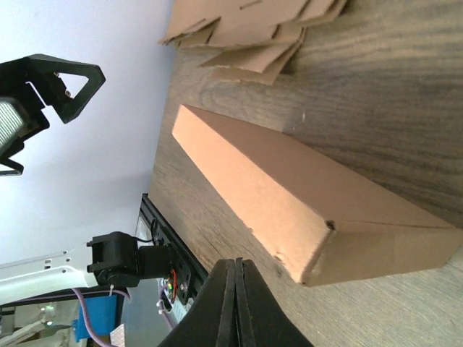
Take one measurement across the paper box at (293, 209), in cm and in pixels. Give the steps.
Physical size ≈ 17.5 cm
Endpoints: (184, 149), (407, 271)
Size in pixels = √((407 − 184)² + (271 − 149)²) = 254 px
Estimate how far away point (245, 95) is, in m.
0.413
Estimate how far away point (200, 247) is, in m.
0.482
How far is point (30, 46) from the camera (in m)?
0.621
